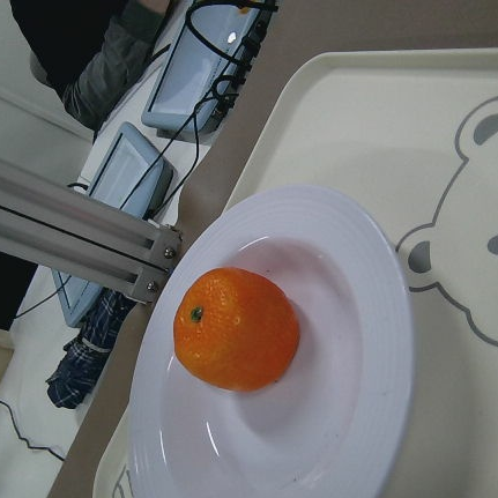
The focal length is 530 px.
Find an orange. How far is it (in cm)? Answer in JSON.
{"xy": [235, 328], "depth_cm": 28.8}
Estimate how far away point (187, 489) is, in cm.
32.2
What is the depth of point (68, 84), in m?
1.11
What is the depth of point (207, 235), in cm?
36.8
